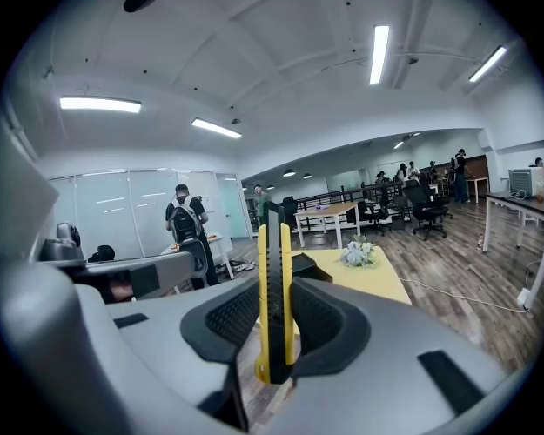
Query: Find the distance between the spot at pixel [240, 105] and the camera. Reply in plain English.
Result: About 2.66 metres from the camera.
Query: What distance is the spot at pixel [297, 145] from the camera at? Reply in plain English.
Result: Around 3.31 metres.
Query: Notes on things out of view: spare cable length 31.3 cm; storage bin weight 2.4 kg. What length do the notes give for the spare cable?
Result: 31.3 cm
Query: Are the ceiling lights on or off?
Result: They are on.
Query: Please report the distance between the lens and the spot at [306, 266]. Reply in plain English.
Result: Maybe 0.51 metres.
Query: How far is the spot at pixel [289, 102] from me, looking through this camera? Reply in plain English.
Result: Close to 2.72 metres.
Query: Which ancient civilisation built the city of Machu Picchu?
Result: The Inca
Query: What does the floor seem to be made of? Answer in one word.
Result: Wood
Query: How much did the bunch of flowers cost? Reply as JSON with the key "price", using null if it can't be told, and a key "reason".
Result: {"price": null, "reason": "The photo doesn't show what the flowers cost."}
